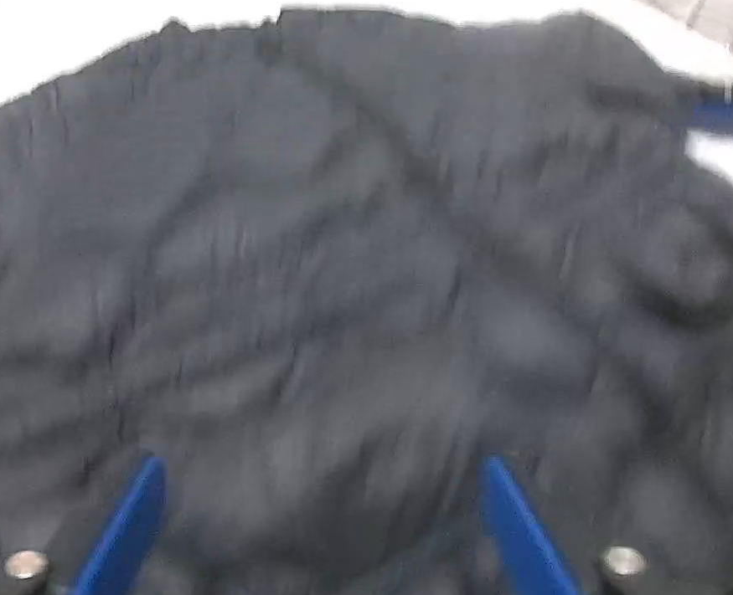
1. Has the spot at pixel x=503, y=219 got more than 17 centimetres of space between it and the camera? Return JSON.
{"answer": true}
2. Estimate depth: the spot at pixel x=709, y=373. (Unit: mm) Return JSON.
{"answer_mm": 227}
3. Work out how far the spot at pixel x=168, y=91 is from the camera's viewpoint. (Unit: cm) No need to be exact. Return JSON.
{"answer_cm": 33}
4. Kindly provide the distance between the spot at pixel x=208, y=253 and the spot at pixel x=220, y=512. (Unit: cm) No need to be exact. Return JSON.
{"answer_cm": 12}
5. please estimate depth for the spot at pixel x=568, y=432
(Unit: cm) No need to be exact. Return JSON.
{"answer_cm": 21}
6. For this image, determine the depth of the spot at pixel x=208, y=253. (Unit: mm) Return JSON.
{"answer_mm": 235}
